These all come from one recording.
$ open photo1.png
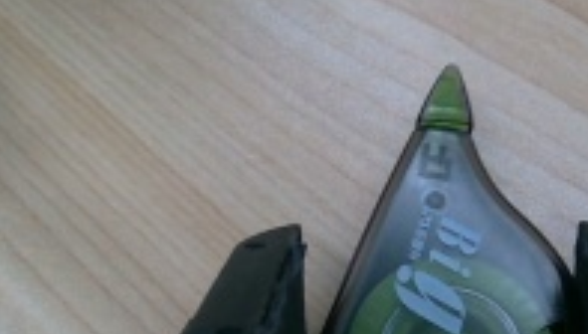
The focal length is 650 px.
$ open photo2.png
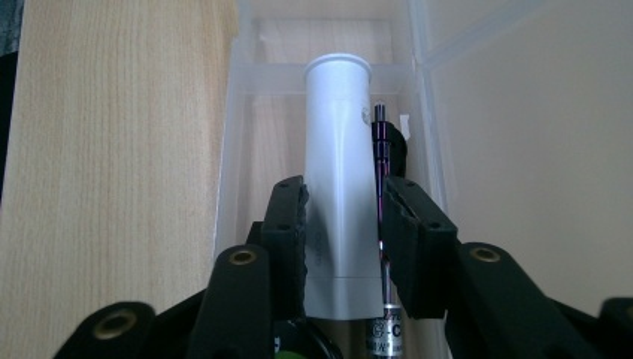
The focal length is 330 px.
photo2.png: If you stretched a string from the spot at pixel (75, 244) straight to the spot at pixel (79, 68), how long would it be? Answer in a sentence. In the real scene, the spot at pixel (75, 244) and the spot at pixel (79, 68) are separated by 8.0cm, point to point.
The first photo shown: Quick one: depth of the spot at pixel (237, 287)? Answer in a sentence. Along the camera's viewing axis, the spot at pixel (237, 287) is 7.7cm out.
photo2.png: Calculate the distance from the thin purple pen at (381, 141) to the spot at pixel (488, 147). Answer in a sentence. A string stretched from the thin purple pen at (381, 141) to the spot at pixel (488, 147) would measure 5.7cm.
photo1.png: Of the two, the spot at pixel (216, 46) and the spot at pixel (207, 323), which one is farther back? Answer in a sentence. Checking the spot at pixel (216, 46) against the spot at pixel (207, 323), the farther from the camera turns out to be the spot at pixel (216, 46).
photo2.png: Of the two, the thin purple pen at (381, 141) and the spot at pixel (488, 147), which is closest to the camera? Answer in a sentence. Comparing the thin purple pen at (381, 141) with the spot at pixel (488, 147), the nearer to the camera is the thin purple pen at (381, 141).
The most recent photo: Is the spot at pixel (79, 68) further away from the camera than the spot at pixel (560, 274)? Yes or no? Yes.
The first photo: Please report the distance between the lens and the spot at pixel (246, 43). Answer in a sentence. Relative to the camera, the spot at pixel (246, 43) sits at a depth of 13.7cm.
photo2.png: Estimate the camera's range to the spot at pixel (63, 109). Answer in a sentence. Measured from the camera, the spot at pixel (63, 109) is 13.9cm away.
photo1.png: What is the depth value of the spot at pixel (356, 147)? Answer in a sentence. Measured from the camera, the spot at pixel (356, 147) is 12.3cm away.
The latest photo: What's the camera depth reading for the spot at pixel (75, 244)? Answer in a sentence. The estimated depth of the spot at pixel (75, 244) from the camera is 12.3cm.
